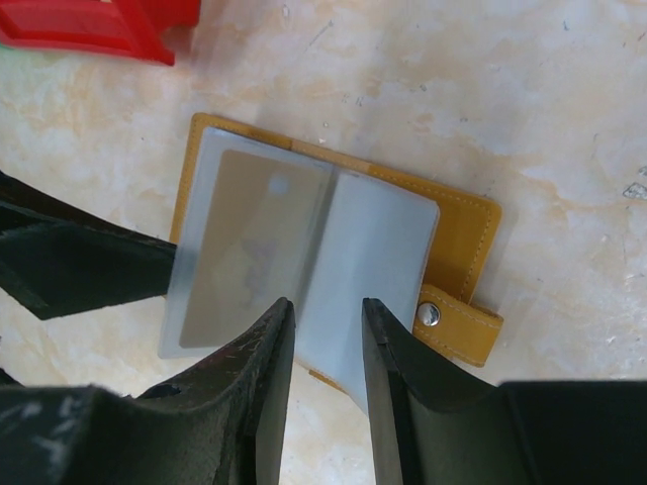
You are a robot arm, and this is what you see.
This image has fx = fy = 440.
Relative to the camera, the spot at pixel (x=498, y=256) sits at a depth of 17.4 cm.
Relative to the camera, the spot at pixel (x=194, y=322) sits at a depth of 18.1 cm.
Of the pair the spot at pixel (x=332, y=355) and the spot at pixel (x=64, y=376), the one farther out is the spot at pixel (x=64, y=376).
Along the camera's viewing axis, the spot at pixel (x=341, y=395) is 21.2 cm out.
